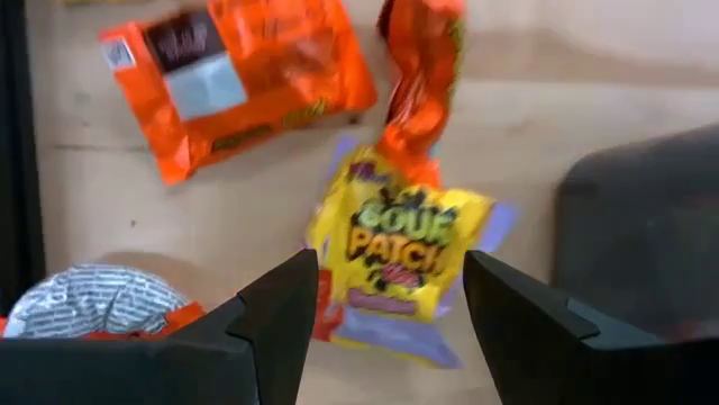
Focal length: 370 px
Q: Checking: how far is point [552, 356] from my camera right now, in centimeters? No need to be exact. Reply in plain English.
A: In this image, the depth of point [552, 356] is roughly 7 centimeters.
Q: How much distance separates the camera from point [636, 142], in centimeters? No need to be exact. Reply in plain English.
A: The camera sees point [636, 142] at a depth of 17 centimeters.
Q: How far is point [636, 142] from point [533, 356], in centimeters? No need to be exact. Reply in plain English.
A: The direct distance between point [636, 142] and point [533, 356] works out to 15 centimeters.
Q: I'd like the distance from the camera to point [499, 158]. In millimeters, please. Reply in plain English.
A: In this image, the depth of point [499, 158] is roughly 157 millimeters.
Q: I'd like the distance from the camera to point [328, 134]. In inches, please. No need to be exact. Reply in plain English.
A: Point [328, 134] lies at roughly 6 inches from the camera.
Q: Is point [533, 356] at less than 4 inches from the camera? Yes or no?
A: Yes
